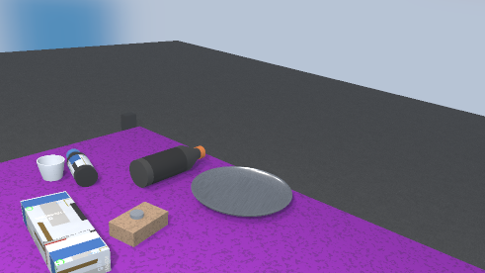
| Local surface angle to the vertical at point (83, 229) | 90 degrees |
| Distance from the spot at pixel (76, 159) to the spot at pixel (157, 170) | 0.168 m |
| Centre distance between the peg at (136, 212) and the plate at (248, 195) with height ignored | 0.236 m |
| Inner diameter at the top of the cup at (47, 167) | 0.048 m |
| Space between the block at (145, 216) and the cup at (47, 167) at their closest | 0.216 m |
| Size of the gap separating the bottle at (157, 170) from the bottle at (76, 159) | 0.062 m |
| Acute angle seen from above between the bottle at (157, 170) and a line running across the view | 51 degrees |
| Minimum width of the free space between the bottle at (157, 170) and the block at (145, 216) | 0.085 m |
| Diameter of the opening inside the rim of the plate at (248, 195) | 0.210 m |
